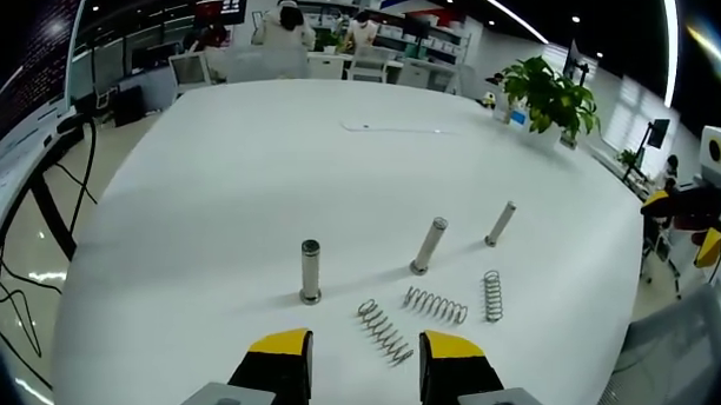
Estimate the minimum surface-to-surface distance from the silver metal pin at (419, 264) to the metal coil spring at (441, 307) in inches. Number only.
0.6
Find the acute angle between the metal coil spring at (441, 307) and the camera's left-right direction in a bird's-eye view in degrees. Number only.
21
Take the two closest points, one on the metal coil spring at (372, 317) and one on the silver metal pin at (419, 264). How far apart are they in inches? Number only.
1.9
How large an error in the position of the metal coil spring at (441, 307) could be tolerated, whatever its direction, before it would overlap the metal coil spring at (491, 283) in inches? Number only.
0.7
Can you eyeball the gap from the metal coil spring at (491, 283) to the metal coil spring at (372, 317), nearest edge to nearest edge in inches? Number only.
3.1
